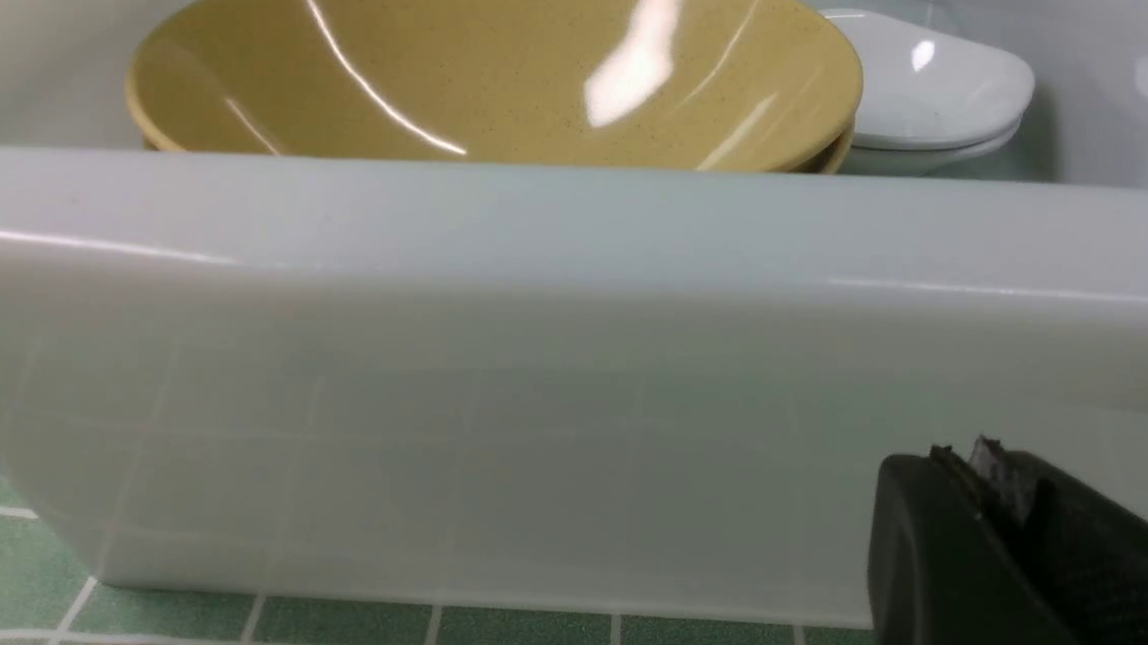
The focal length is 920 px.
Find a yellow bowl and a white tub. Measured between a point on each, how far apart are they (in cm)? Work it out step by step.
Yellow bowl: at (549, 54), depth ≈ 38.2 cm
White tub: at (534, 387), depth ≈ 15.8 cm
Offset in the image plane ≈ 11.6 cm
Depth offset = 38.2 - 15.8 = 22.4 cm
Straight-line distance = sqrt(offset in the image plane^2 + depth offset^2) = sqrt(11.6^2 + 22.4^2) = 25.2 cm
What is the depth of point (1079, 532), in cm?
9.4
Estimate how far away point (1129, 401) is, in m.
0.143
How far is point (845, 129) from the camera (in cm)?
27.5
